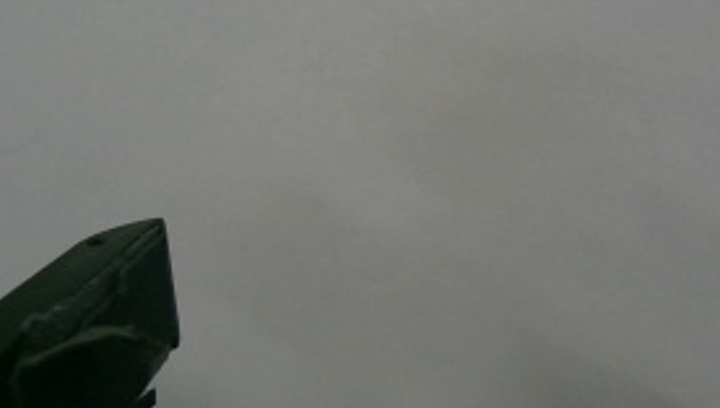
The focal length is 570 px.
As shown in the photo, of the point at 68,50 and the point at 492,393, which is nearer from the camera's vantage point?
the point at 492,393

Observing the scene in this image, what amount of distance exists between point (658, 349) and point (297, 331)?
9.5cm

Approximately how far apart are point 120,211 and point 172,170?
0.069 ft

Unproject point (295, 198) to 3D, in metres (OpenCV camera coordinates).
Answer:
(-0.020, -0.002, 0.175)

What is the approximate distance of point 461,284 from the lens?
0.505 ft

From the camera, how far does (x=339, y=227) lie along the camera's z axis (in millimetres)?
169

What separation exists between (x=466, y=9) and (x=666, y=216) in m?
0.095

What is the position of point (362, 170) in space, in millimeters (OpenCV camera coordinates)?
(1, -10, 175)

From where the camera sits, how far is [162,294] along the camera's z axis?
0.087 m

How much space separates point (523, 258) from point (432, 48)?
79 millimetres

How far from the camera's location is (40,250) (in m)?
0.187

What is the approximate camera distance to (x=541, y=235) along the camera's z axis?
0.506 feet

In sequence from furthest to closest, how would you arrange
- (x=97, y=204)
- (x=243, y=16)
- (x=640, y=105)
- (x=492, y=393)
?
(x=243, y=16) → (x=97, y=204) → (x=640, y=105) → (x=492, y=393)

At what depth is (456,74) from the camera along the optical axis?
182mm

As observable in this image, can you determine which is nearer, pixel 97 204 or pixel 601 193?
pixel 601 193

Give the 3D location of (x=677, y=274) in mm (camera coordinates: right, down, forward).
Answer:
(83, 18, 143)

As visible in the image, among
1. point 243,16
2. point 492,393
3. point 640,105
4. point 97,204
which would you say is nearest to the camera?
point 492,393

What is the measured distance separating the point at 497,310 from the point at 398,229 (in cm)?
3.6

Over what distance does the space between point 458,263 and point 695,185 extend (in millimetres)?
69

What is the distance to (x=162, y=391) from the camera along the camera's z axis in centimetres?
15.9

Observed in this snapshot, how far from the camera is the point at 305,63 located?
0.645 ft

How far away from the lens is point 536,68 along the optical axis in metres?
0.176

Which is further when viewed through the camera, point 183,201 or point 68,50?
point 68,50
